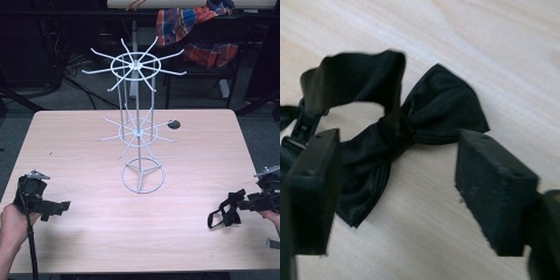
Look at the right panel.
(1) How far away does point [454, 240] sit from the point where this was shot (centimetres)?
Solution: 15.7 cm from the camera.
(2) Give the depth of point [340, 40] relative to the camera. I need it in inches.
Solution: 6.9 in, roughly.
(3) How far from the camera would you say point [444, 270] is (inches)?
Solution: About 6.1 in.
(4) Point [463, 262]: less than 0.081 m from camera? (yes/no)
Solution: no
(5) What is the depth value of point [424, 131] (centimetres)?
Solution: I'd say 16.0 cm.
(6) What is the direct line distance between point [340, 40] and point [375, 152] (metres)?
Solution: Estimated: 0.080 m.
